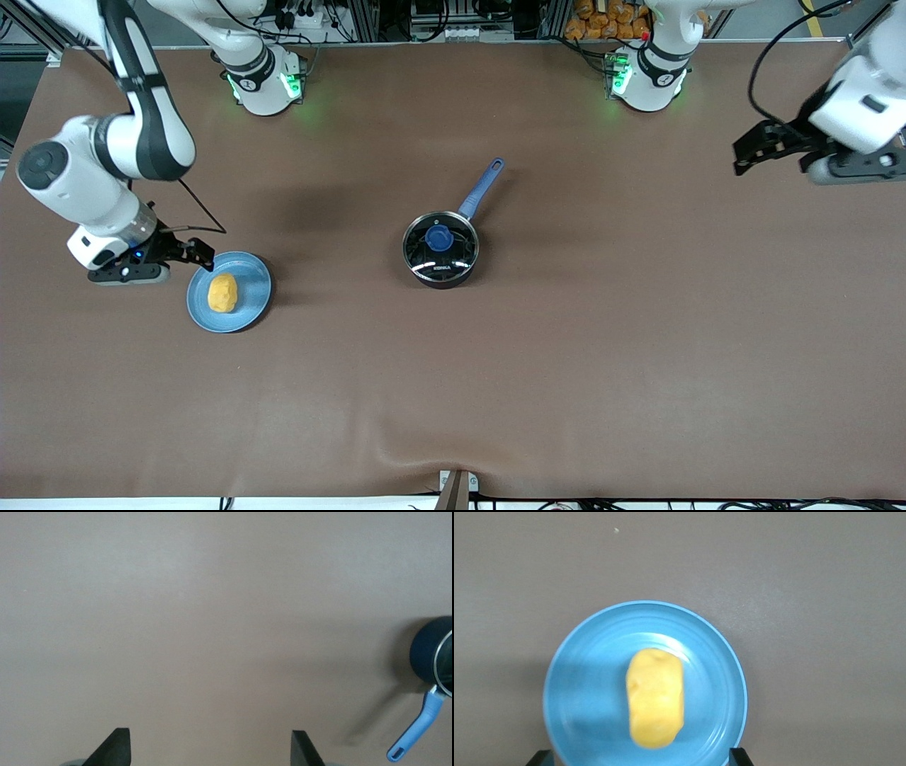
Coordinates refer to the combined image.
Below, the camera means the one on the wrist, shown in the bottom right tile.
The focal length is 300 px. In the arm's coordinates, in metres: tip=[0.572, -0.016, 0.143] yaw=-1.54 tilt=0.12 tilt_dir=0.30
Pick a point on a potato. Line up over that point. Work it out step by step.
Potato: at (656, 707)
Going straight down, the gripper lands at: (651, 719)
Error right in the image: about 0.004 m
Error up in the image: about 0.009 m
Image right, in the arm's axes = (cos(yaw), sin(yaw)) = (cos(-1.54), sin(-1.54)) = (0.031, -1.000)
Image up, in the arm's axes = (-sin(yaw), cos(yaw)) = (1.000, 0.031)
Move = error right * image right + error up * image up = 0.004 * (0.031, -1.000) + 0.009 * (1.000, 0.031) = (0.009, -0.004) m
Goal = tip + move = (0.572, -0.016) + (0.009, -0.004) = (0.581, -0.020) m
Length of the move = sqrt(0.009^2 + (-0.004)^2) = 0.010 m
Lined up already (within 0.02 m)? 0.010 < 0.02, so yes
